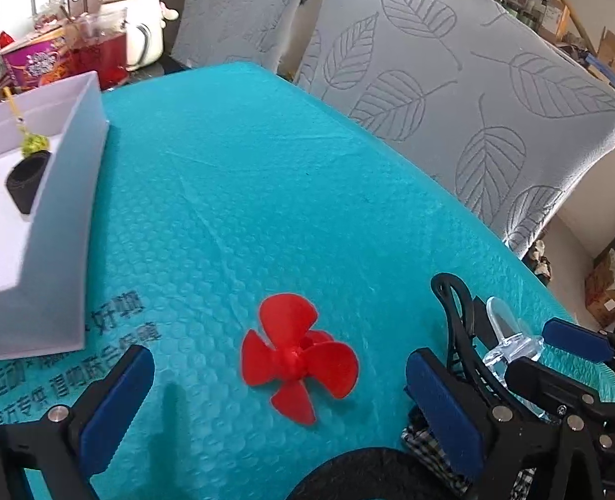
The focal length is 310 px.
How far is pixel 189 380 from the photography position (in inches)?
4.64

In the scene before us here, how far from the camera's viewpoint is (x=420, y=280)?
0.577 feet

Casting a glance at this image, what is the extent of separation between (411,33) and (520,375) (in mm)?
400

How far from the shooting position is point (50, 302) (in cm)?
9.2

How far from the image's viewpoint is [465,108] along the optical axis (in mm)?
310

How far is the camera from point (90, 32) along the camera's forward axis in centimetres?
21.2

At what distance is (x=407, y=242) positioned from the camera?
0.192m

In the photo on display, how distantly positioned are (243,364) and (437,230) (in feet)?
0.508

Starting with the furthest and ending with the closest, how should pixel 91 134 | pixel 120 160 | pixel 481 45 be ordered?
1. pixel 481 45
2. pixel 120 160
3. pixel 91 134

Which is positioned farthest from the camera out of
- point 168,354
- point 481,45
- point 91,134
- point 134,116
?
point 481,45

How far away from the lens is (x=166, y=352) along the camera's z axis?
123mm

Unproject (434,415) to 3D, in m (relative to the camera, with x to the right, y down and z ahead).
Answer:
(0.043, 0.053, 0.084)

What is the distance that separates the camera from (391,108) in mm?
356

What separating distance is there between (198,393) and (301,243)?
0.099 meters

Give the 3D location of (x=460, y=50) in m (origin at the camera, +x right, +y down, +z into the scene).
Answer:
(0.201, -0.253, 0.294)

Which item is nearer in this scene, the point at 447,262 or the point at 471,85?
the point at 447,262

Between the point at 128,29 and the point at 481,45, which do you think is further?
the point at 481,45

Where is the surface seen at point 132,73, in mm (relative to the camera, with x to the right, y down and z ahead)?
(-238, -253, 325)

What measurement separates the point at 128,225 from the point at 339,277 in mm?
129

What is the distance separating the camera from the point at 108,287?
0.136 meters

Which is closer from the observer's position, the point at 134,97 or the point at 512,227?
the point at 134,97

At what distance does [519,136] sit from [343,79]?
0.797 feet

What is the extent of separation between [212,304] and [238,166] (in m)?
0.109
